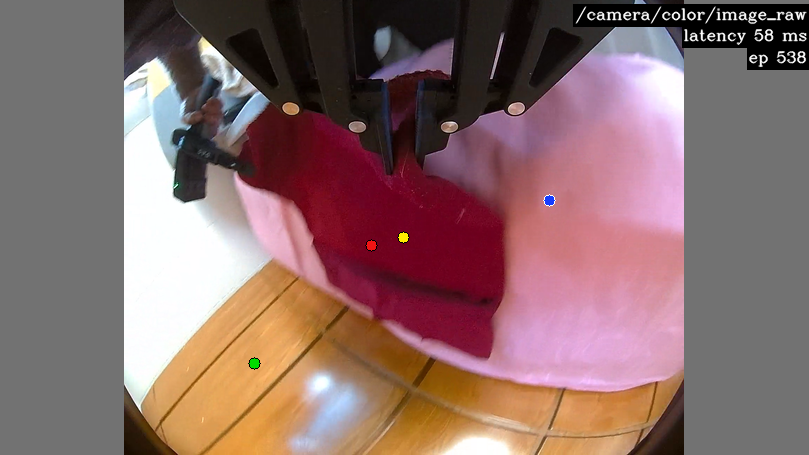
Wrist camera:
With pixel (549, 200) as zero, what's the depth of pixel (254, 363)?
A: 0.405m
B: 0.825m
A
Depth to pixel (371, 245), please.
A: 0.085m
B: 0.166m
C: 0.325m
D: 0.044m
C
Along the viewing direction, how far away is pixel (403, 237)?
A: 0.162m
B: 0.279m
B
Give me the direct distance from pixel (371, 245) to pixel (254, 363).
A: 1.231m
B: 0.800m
B
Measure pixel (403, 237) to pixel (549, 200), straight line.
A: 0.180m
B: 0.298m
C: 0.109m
A
